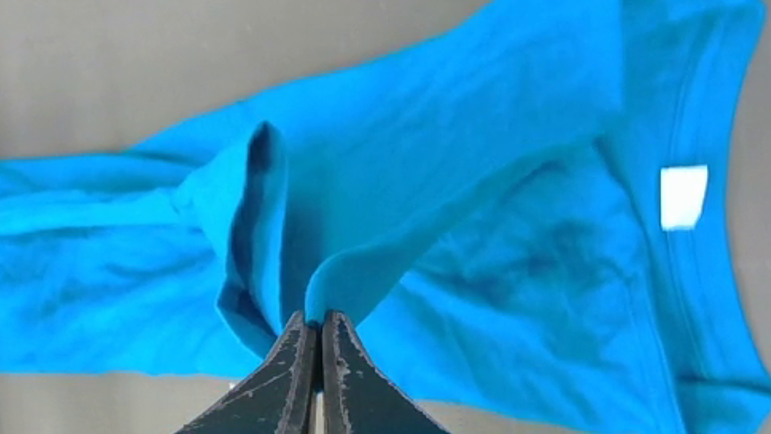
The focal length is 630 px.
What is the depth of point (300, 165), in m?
0.351
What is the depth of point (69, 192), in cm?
46.8
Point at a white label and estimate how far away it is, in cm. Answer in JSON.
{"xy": [682, 184], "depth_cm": 26.8}
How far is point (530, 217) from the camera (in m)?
0.297
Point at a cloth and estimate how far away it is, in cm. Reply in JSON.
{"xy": [519, 209], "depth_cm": 29.9}
